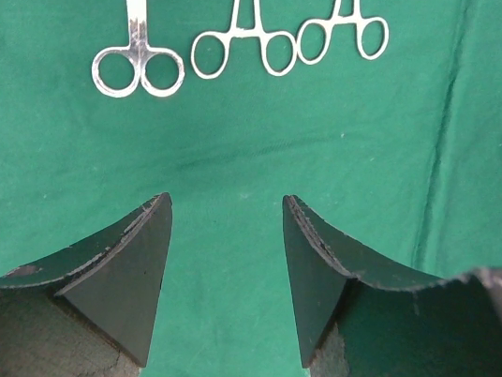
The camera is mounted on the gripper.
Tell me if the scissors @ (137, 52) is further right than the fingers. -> No
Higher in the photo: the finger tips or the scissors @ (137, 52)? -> The scissors @ (137, 52)
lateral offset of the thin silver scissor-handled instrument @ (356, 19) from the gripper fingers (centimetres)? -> Right: 8.0 cm
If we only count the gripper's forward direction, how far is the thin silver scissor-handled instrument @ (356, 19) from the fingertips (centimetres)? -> 14.8 cm
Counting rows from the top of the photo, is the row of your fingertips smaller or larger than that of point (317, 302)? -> Smaller
